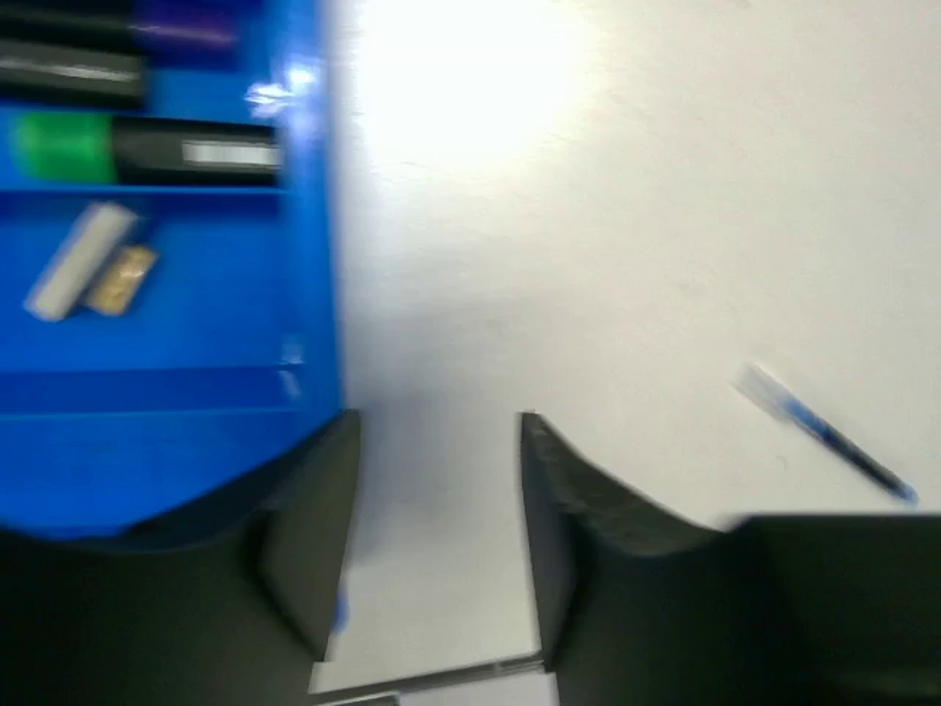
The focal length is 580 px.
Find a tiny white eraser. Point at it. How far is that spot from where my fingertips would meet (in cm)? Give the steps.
Where the fingertips would meet: pixel (438, 423), depth: about 14.9 cm
Tiny white eraser: pixel (103, 227), depth: about 22.1 cm
Ahead = object depth - fingertip depth = 22.1 - 14.9 = 7.2 cm
Right of the fingertips: about -13.2 cm
Down from the fingertips: about -6.8 cm
Distance = sqrt(ahead^2 + right^2 + down^2) = sqrt(7.2^2 + (-13.2)^2 + (-6.8)^2) = 16.5 cm
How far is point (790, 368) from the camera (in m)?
0.313
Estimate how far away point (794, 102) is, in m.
0.276
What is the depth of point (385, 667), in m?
0.336
